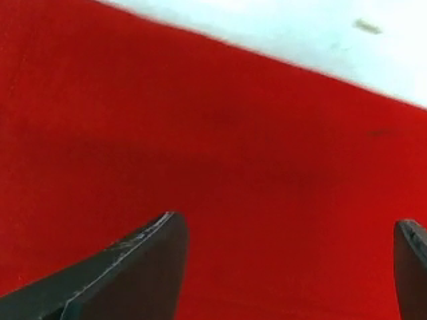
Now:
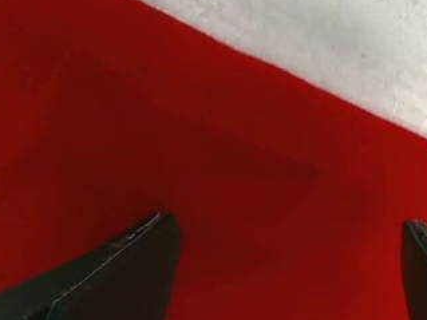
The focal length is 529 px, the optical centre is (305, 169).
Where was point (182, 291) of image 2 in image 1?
hidden
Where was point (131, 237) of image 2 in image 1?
on the gripper
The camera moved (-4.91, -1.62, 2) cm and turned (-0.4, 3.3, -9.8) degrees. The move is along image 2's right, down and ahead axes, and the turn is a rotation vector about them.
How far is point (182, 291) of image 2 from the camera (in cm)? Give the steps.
Same point in image 1: hidden, so can't triangulate
Depth by eye ≈ 16.2 cm
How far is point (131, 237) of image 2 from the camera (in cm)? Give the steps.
Same point in image 1: it moves with the camera, so can't triangulate
Depth by eye ≈ 12.2 cm
